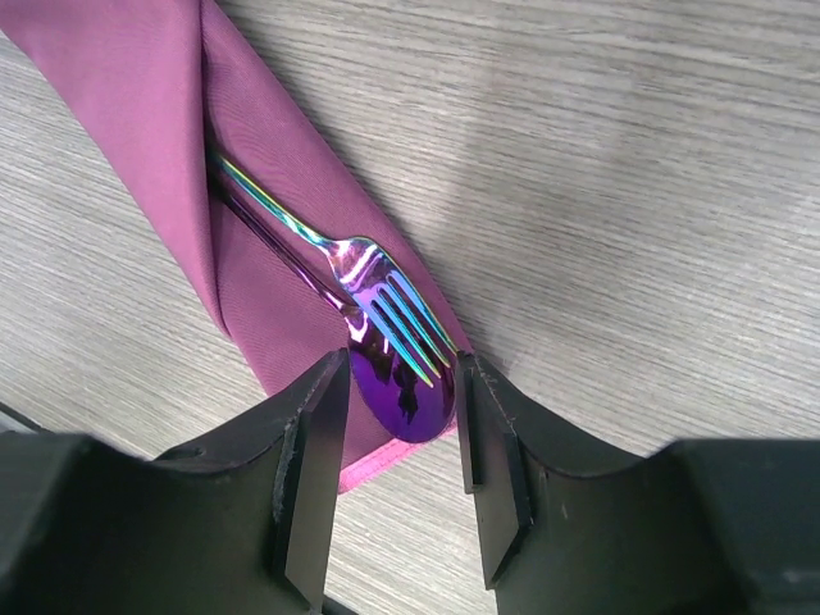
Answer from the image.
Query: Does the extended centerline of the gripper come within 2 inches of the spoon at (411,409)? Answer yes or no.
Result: yes
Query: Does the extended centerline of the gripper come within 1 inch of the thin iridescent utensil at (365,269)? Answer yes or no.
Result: yes
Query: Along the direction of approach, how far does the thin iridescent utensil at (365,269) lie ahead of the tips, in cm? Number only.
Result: 4.3
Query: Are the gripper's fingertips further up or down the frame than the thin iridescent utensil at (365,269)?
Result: down
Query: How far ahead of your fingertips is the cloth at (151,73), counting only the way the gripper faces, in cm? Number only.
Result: 9.0
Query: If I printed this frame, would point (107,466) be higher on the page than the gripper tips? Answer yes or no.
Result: no
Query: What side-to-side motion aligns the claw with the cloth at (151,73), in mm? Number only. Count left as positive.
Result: 88
